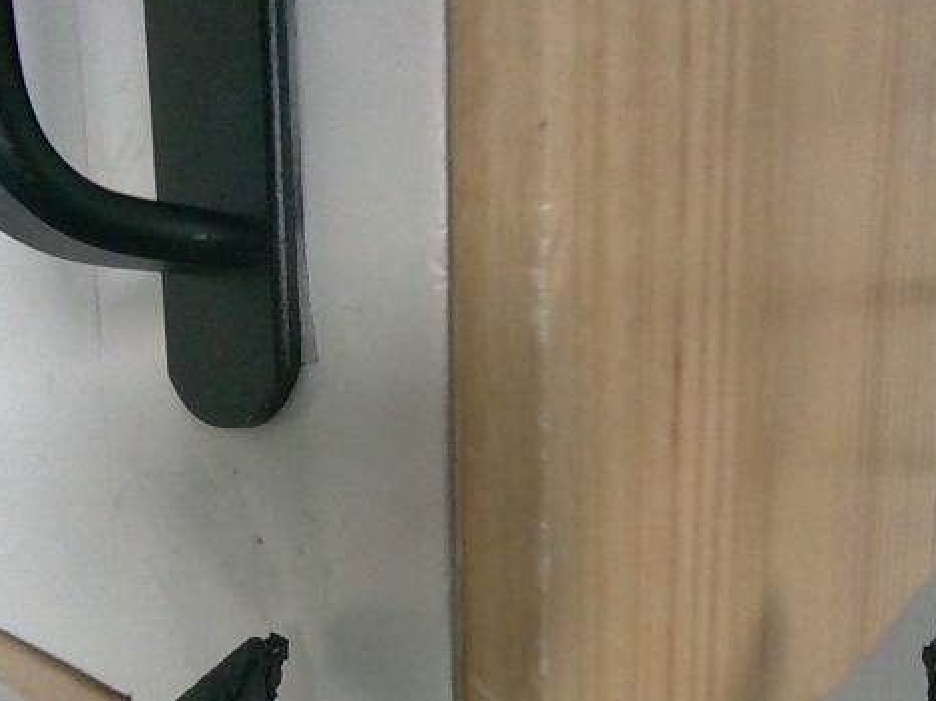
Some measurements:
For the arm to point straight at the handle near 221,231, its up/down shift in the gripper's own frame is 1.8 inches up.
I need to move sideways to line up with the handle near 221,231, and the move is 1.6 inches left.
Ignoring sideways offset, the handle near 221,231 is ahead of the fingertips along the gripper's pointing direction by 0.8 inches.
